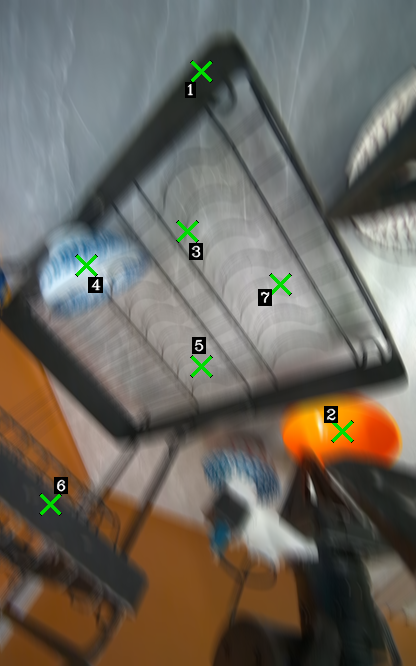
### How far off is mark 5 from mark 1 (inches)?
11.7

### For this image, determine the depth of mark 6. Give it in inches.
5.6

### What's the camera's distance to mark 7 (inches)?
10.5

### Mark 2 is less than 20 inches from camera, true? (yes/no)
Yes

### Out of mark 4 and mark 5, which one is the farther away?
mark 5

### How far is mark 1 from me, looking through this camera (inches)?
6.3

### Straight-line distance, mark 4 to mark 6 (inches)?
7.1

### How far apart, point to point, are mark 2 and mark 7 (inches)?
8.1

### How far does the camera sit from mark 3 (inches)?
10.6

